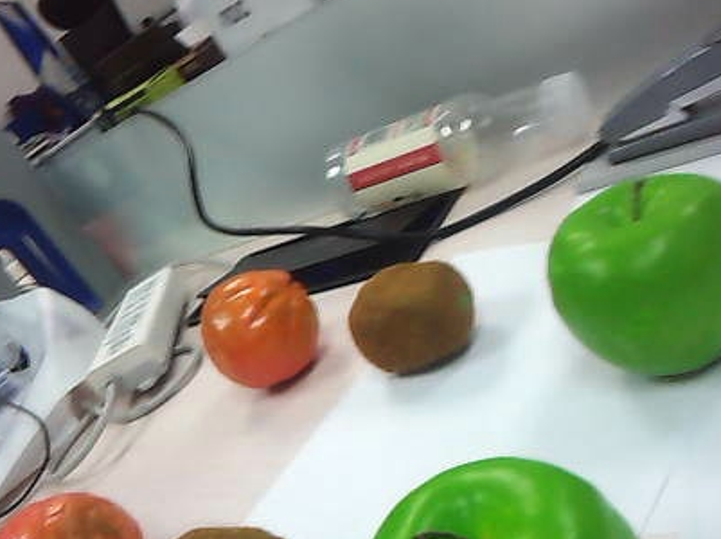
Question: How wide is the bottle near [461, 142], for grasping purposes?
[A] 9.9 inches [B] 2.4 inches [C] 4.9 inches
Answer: [B] 2.4 inches

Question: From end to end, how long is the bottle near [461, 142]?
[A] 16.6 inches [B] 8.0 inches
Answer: [B] 8.0 inches

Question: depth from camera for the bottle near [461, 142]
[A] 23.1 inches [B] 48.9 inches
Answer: [A] 23.1 inches

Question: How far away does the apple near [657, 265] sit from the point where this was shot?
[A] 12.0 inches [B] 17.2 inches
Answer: [A] 12.0 inches

